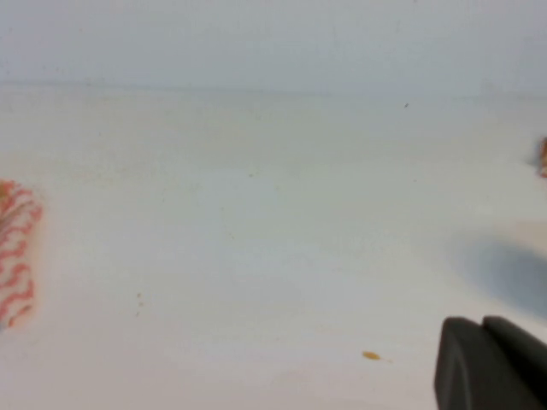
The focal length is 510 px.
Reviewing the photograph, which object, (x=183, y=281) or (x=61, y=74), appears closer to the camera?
(x=183, y=281)

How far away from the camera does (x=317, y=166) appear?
18.63 inches

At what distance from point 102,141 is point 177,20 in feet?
0.49

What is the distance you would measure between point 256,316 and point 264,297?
0.054ft

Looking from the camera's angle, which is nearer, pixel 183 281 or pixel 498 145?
pixel 183 281

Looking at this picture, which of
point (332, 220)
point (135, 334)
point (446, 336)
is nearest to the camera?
point (446, 336)

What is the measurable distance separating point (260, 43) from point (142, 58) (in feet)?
0.41

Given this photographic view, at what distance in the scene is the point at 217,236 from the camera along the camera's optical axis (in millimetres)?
392

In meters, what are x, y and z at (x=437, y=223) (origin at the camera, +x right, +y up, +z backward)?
(0.141, -0.010, -0.429)

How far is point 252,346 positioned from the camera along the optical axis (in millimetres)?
322

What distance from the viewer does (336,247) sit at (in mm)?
396

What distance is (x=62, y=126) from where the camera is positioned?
0.48 metres

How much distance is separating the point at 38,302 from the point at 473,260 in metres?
0.31

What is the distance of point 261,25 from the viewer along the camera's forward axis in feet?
1.75

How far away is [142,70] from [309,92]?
0.599 feet

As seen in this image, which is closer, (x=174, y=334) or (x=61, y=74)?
(x=174, y=334)

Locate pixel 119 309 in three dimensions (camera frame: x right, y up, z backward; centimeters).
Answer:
(-9.5, -6.4, -33.4)

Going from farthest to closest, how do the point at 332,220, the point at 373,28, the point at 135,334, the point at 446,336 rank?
the point at 373,28 > the point at 332,220 > the point at 135,334 > the point at 446,336

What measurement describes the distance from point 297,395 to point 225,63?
0.37 meters

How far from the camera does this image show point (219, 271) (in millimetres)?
366

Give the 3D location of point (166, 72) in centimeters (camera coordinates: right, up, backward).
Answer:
(-10.7, 14.8, -55.1)

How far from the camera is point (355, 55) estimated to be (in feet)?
1.82

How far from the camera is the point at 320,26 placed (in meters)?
0.54
